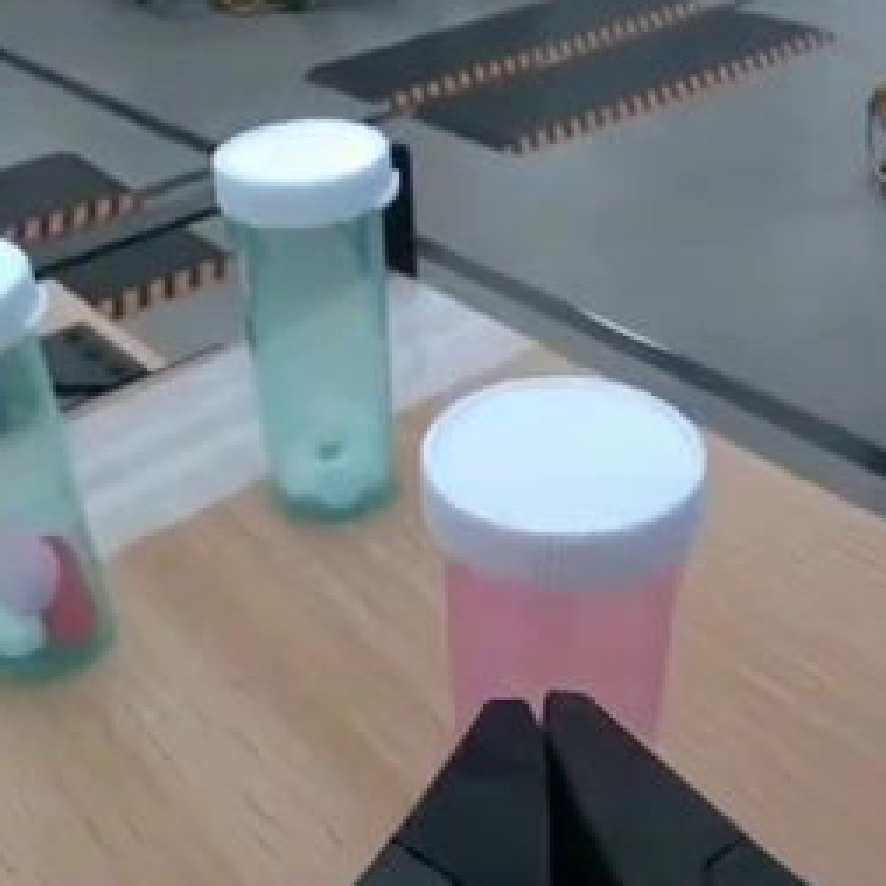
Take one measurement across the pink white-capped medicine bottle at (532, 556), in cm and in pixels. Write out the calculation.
Real span ~ 2.2 cm
Edge pixels: (443, 556), (688, 556)
Apparent span = 688 - 443 = 245 px
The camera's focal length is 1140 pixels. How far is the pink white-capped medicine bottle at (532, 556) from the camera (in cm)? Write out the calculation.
Depth = focal length * real span / apparent span = 1140 * 2.2 / 245 = 10.2 cm
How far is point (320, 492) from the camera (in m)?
0.20
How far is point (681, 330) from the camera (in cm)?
218.9
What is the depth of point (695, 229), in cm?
254.4
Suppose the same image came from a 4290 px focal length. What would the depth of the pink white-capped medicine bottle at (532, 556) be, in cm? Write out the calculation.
Depth = focal length * real span / apparent span = 4290 * 2.2 / 245 = 38.5 cm
